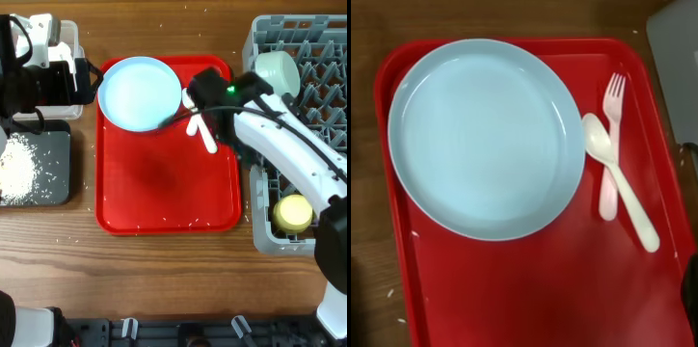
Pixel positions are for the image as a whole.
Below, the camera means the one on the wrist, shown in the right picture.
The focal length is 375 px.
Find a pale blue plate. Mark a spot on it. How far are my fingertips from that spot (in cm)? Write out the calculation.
Where the fingertips would meet: pixel (500, 273), depth ≈ 9.5 cm
Pale blue plate: pixel (485, 139), depth ≈ 35.0 cm
Forward = object depth - fingertip depth = 35.0 - 9.5 = 25.5 cm
Right of the fingertips ≈ -1.8 cm
Down from the fingertips ≈ -3.5 cm
Distance = √(forward² + right² + down²) = √(25.5² + (-1.8)² + (-3.5)²) = 25.8 cm
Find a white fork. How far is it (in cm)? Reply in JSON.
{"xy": [615, 94], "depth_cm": 41.1}
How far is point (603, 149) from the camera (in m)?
0.378
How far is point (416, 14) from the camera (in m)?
0.358
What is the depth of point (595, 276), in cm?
36.0
